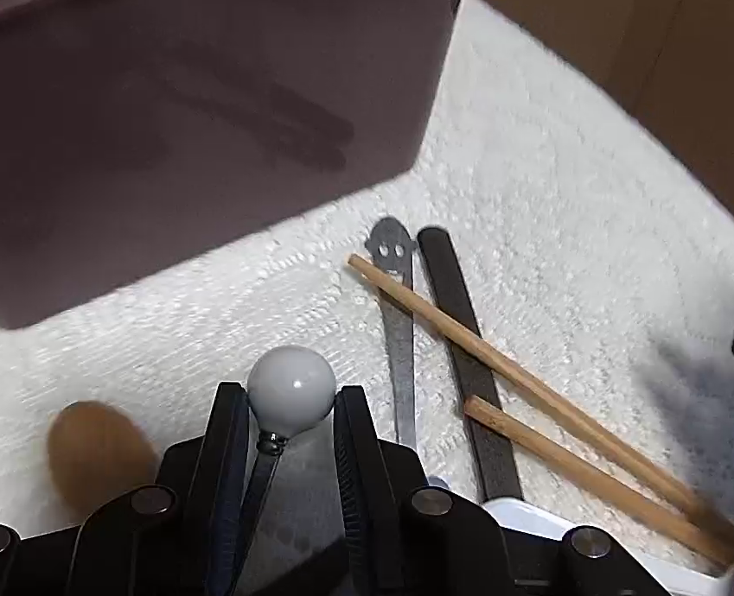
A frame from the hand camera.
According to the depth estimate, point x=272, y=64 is 12 cm from the camera.
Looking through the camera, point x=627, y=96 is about 70 cm away.
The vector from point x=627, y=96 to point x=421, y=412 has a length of 75 cm.
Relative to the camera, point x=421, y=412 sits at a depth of 16 cm.
